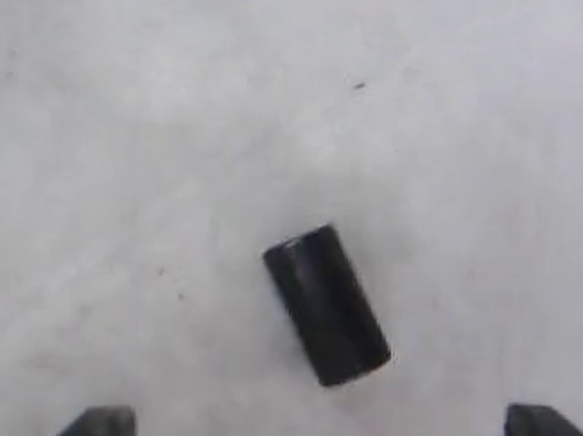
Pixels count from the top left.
Question: How wide is the sleeve, for grasping purposes?
Answer: 0.020 m

Question: Work out how long the sleeve is.
Answer: 0.039 m

Question: Estimate depth: the sleeve.
Answer: 0.215 m

